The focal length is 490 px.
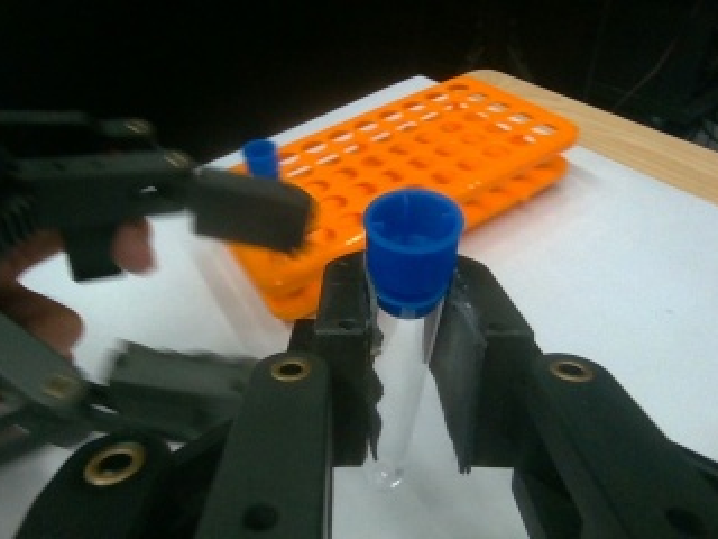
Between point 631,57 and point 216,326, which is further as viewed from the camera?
point 631,57

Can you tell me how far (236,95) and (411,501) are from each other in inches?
36.34

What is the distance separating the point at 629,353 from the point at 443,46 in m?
1.391

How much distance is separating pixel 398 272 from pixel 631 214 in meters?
0.324

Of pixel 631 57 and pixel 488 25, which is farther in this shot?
pixel 488 25

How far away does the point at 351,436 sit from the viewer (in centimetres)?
7.8

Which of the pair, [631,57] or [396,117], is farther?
[631,57]

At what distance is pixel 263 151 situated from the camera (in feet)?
0.733

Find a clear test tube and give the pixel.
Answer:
[402, 371]

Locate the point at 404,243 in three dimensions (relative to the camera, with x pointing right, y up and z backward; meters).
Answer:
(0.007, 0.004, -0.073)

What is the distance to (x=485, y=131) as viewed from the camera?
341 mm

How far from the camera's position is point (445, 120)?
359 millimetres

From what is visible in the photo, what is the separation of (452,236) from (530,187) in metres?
0.295

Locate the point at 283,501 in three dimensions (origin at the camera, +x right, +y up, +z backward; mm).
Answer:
(-7, -22, -47)

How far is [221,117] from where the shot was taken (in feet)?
3.164

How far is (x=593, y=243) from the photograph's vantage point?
1.044 ft

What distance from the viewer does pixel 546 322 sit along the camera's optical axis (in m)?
0.278

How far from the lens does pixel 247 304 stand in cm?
31.2
